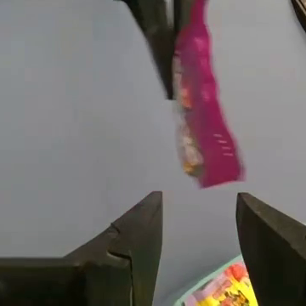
What translation of the gripper, in its own frame, lands the fingertips on the packet at (204, 120) in cm? Reply in plain English.
0.2 centimetres right, 2.5 centimetres up and 3.1 centimetres forward to reach the packet at (204, 120).

